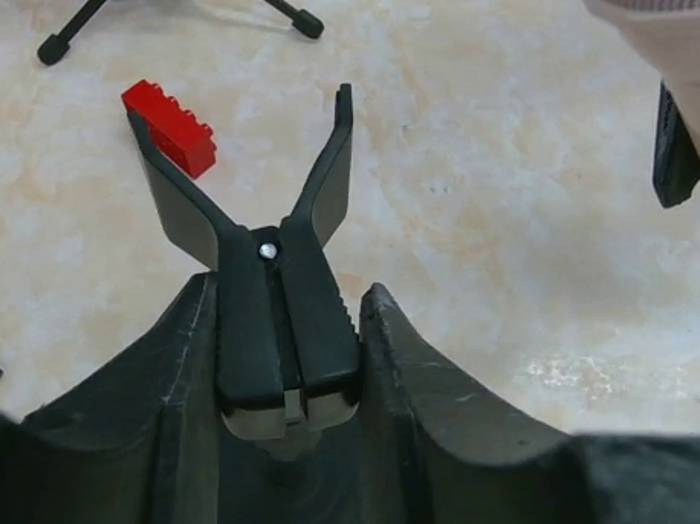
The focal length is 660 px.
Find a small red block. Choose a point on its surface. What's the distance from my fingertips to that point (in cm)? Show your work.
Where the fingertips would meet: pixel (290, 300), depth: about 14.9 cm
Small red block: pixel (182, 136), depth: about 39.8 cm
Ahead = object depth - fingertip depth = 39.8 - 14.9 = 24.9 cm
Right of the fingertips: about -6.5 cm
Down from the fingertips: about -6.6 cm
Total distance = sqrt(ahead^2 + right^2 + down^2) = sqrt(24.9^2 + (-6.5)^2 + (-6.6)^2) = 26.6 cm
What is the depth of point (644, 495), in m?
0.031
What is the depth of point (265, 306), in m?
0.131
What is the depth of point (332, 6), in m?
0.486
